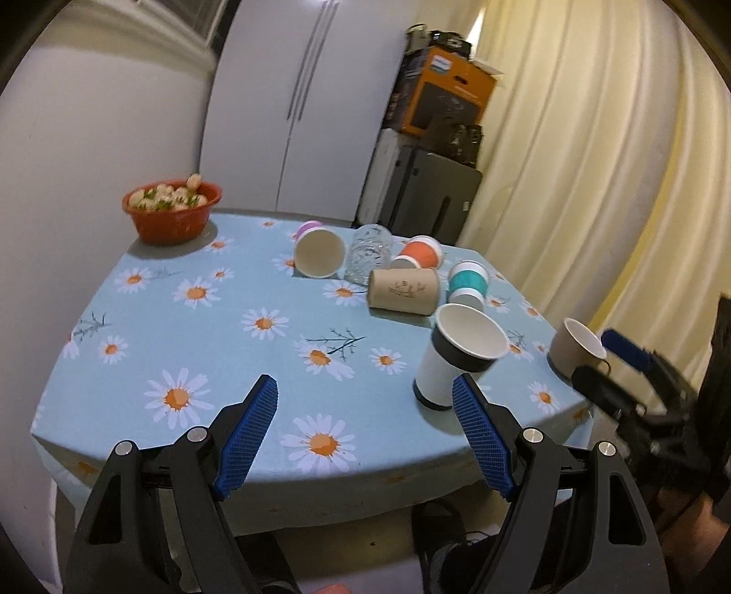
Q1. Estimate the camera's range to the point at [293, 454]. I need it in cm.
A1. 19.5

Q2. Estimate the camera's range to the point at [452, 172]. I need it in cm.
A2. 119.2

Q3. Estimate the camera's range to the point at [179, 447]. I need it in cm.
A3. 6.3

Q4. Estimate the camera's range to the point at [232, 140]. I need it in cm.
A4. 124.2

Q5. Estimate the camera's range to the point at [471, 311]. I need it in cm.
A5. 27.0

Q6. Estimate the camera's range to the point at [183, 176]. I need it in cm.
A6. 111.6

